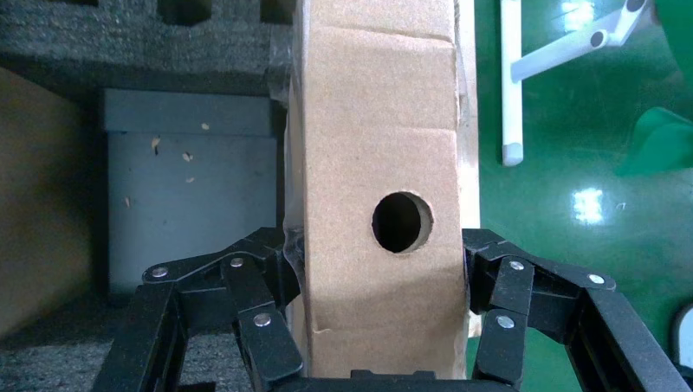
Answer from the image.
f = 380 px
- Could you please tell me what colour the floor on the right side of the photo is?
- Shiny green
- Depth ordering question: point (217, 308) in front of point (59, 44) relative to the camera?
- yes
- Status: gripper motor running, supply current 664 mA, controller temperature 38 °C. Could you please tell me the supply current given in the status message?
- The supply current is 664 mA.
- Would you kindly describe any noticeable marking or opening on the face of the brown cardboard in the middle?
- It has a round, dark hole cut into its creased surface.
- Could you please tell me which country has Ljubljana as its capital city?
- Ljubljana is the capital city of Slovenia.
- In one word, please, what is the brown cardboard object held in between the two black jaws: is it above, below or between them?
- Between
